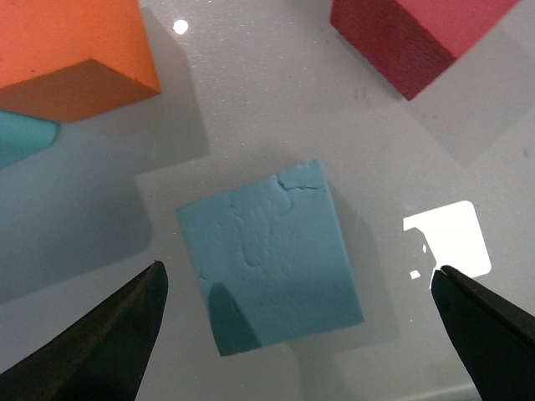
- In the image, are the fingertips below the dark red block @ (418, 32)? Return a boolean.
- True.
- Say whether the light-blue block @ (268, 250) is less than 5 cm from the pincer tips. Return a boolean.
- True
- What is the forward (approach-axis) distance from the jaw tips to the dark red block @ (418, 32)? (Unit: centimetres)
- Looks like 5.8 cm.
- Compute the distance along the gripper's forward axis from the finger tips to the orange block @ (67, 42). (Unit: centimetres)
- 6.9 cm or so.
